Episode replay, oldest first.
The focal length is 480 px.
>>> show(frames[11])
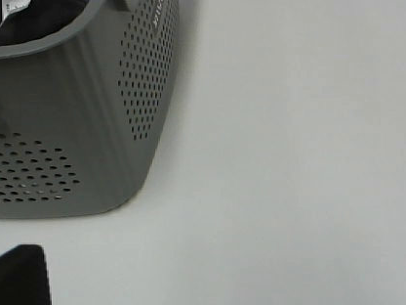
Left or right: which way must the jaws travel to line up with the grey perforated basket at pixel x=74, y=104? left
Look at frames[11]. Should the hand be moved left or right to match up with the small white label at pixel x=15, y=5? left
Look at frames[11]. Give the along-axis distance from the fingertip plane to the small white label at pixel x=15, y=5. 0.35 m
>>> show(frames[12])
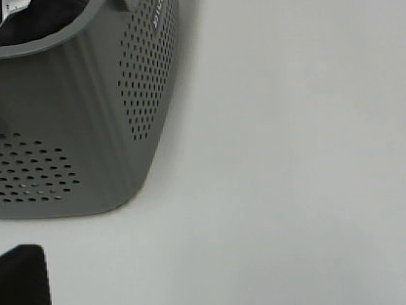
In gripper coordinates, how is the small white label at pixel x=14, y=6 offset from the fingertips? 0.20 m left; 0.04 m up; 0.35 m forward
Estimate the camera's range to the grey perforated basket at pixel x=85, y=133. 0.34 m
